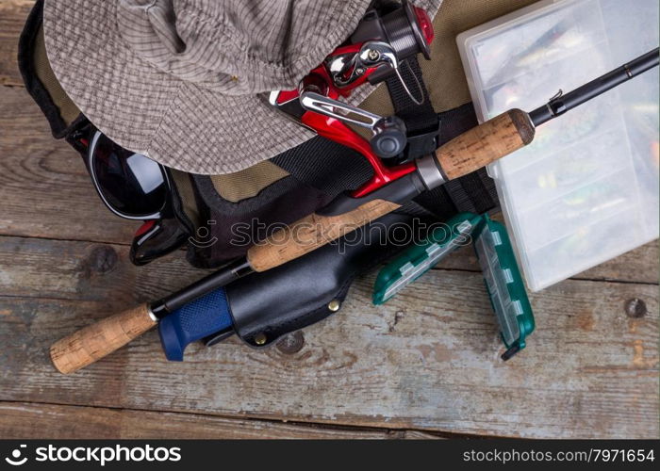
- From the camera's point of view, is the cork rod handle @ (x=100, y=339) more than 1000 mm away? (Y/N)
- N
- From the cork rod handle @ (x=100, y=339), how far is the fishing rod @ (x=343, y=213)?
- The distance of the cork rod handle @ (x=100, y=339) from the fishing rod @ (x=343, y=213) is about 221 mm.
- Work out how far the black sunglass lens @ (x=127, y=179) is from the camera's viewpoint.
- The black sunglass lens @ (x=127, y=179) appears at a camera distance of 721 mm.
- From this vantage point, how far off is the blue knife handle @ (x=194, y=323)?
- The z-distance from the camera to the blue knife handle @ (x=194, y=323) is 748 mm.
